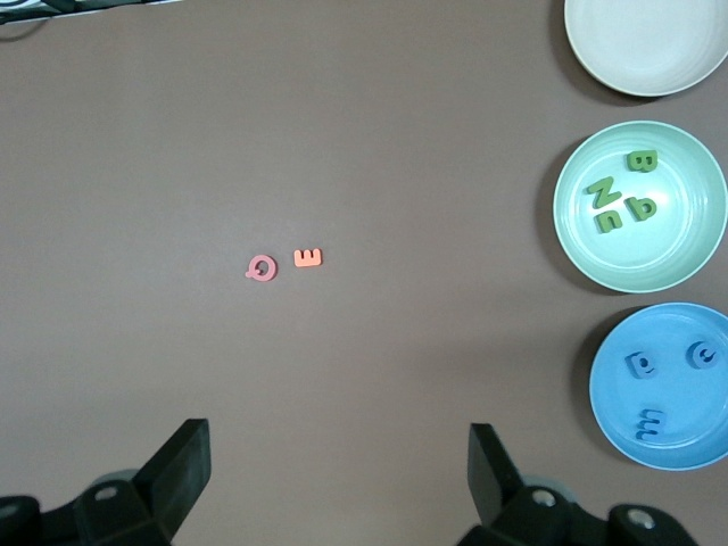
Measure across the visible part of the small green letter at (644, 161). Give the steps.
Real size ≈ 3.3 cm
Edges: (628, 161), (656, 161)
Size in pixels = 656 - 628 = 28 px
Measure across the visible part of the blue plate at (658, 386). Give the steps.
Real size ≈ 19.3 cm
Edges: (659, 305), (659, 468)
Size in pixels = 468 - 305 = 163 px
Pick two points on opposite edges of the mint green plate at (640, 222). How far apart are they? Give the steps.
Real size ≈ 19.7 cm
Edges: (640, 121), (640, 291)
Size in pixels = 291 - 121 = 170 px
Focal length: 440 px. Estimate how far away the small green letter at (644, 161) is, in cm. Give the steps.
Depth = focal length * real size / size in pixels = 440 * 3.3 / 28 = 51.9 cm
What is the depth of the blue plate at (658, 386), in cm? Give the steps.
Depth = focal length * real size / size in pixels = 440 * 19.3 / 163 = 52.1 cm
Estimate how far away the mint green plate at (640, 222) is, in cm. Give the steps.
Depth = focal length * real size / size in pixels = 440 * 19.7 / 170 = 51.0 cm
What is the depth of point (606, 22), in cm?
52.2
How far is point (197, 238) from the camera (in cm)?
55.3
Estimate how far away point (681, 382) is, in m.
0.527
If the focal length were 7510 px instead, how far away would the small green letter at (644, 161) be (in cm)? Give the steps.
Depth = focal length * real size / size in pixels = 7510 * 3.3 / 28 = 885.1 cm
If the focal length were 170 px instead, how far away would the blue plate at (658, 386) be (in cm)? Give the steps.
Depth = focal length * real size / size in pixels = 170 * 19.3 / 163 = 20.1 cm
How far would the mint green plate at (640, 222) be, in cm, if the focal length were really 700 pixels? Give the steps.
Depth = focal length * real size / size in pixels = 700 * 19.7 / 170 = 81.1 cm
